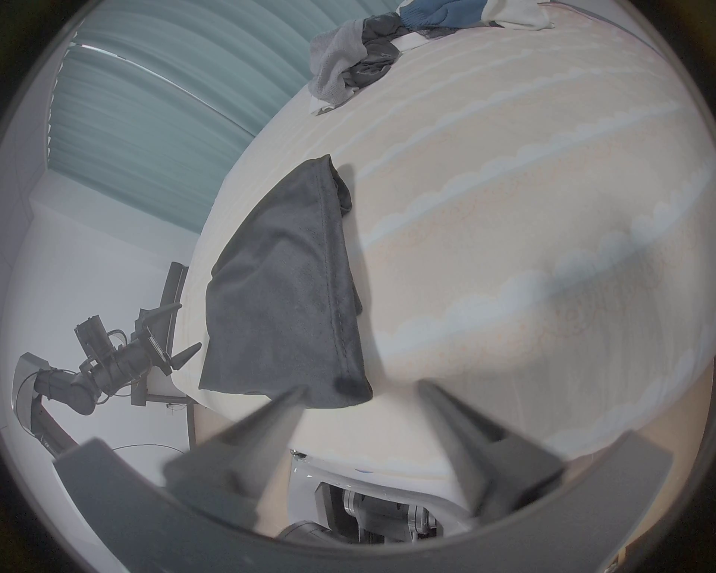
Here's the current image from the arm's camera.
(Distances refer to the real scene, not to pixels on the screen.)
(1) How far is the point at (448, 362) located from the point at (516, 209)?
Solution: It comes to 8.8 cm.
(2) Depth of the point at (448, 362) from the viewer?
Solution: The point at (448, 362) sits about 8.5 cm away.
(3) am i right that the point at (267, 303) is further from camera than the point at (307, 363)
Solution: yep
